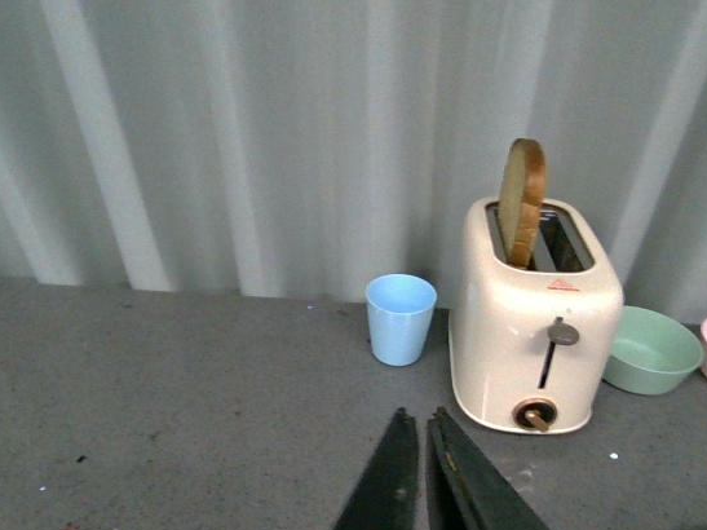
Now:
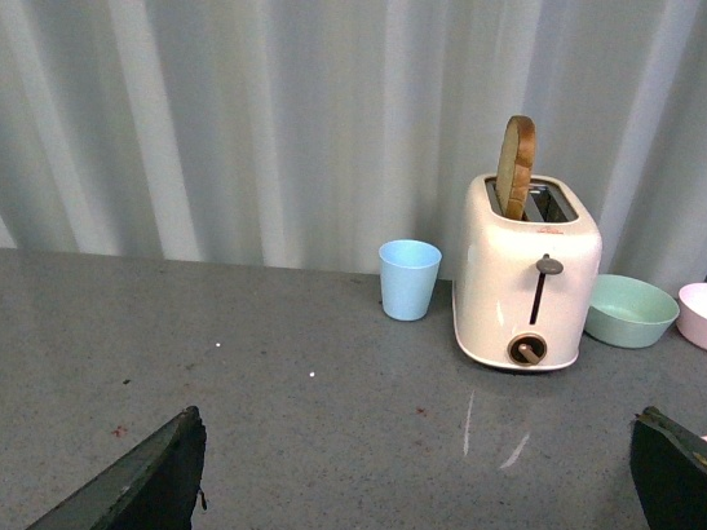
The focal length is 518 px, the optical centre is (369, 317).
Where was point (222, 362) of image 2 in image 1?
[191, 428]
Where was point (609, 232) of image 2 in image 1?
[623, 256]
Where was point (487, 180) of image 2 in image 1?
[489, 206]
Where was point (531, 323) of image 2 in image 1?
[540, 388]
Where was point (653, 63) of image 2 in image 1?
[680, 73]
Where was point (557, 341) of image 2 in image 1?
[569, 405]
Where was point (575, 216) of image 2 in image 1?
[591, 260]
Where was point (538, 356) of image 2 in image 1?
[546, 421]
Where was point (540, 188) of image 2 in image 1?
[548, 214]
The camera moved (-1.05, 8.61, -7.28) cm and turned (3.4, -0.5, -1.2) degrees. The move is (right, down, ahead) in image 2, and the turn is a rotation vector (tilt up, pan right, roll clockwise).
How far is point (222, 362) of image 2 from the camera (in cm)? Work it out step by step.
Same point in image 1: (191, 428)
Lens distortion: small
Corrected for the turn = (191, 428) rotated by (-3.4, 0.5, 1.2) degrees = (191, 456)
Shift in y = 456 - 362 = 94 px
Pixels from centre = 456 - 317 = 139 px
Depth = (focal length * move down - pixels from centre * move ahead) / shift = (518 * 8.61 - 139 * (-7.28)) / 94 = (4459.98 - (-1011.92)) / 94 = 5471.9 / 94 = 58.2 cm
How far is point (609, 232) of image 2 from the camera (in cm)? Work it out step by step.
Same point in image 1: (623, 256)
Lens distortion: small
Corrected for the turn = (623, 256) rotated by (-3.4, 0.5, 1.2) degrees = (628, 292)
Shift in y = 292 - 232 = 60 px
Pixels from centre = 292 - 317 = -25 px
Depth = (focal length * move down - pixels from centre * move ahead) / shift = (518 * 8.61 - (-25) * (-7.28)) / 60 = (4459.98 - 182) / 60 = 4277.98 / 60 = 71.3 cm
